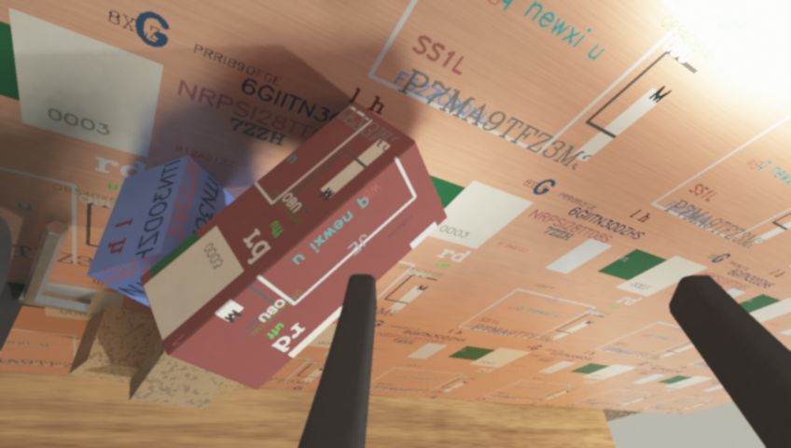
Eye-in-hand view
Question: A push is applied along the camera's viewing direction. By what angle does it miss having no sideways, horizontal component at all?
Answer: Approx. 54 degrees

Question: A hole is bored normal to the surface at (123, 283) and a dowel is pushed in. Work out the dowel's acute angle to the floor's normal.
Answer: Approx. 0 degrees

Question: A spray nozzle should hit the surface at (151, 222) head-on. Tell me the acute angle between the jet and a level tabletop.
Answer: Approx. 0 degrees

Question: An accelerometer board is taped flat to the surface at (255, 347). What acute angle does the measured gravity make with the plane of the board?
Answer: Approx. 57 degrees

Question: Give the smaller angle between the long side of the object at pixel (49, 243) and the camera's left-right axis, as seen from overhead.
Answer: Approx. 49 degrees

